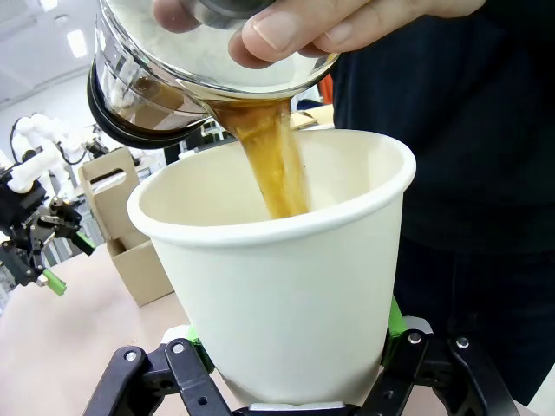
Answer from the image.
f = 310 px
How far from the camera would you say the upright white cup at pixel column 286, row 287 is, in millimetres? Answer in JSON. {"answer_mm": 67}
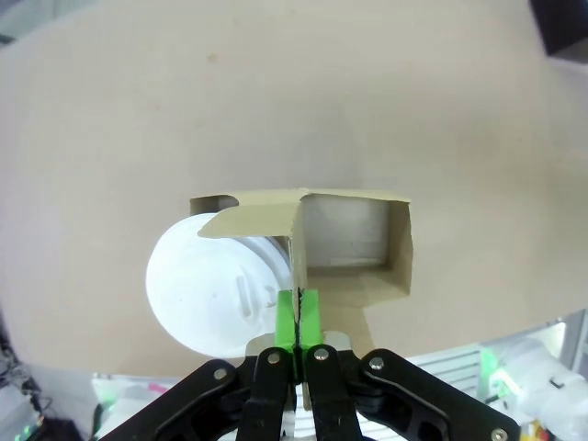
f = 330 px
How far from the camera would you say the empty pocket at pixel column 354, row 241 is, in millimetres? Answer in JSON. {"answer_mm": 405}
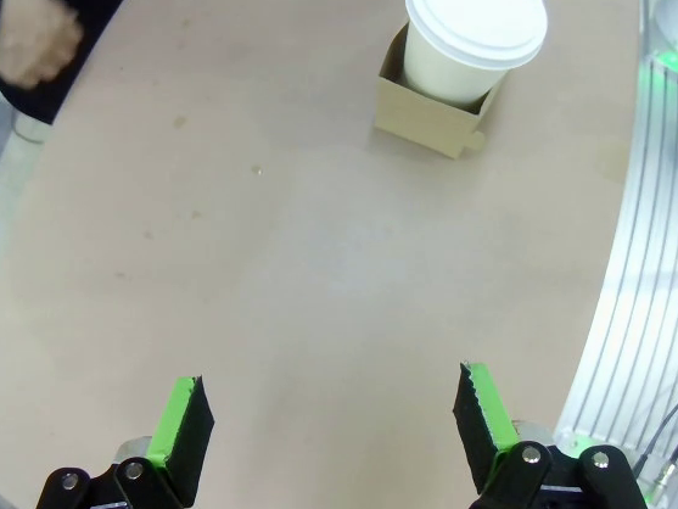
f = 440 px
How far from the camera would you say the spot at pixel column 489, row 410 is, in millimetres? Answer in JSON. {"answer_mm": 110}
